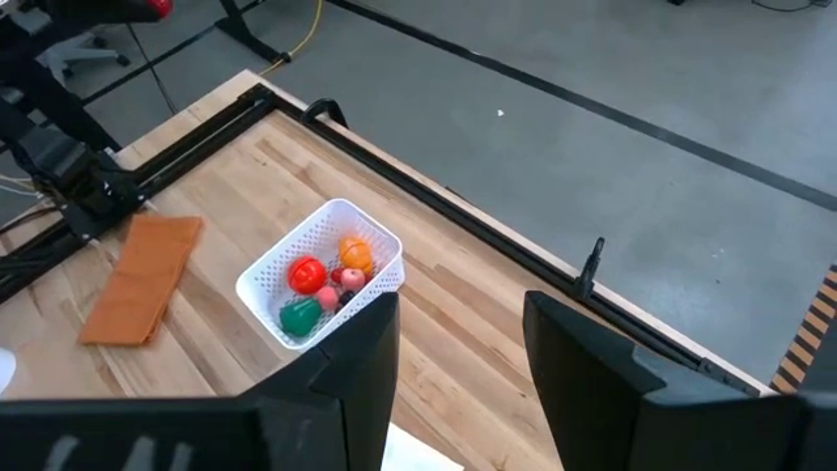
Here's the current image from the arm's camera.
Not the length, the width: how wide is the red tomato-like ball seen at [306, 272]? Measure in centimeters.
approx. 5.1 cm

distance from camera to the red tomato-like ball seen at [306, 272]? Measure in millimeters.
approx. 598 mm

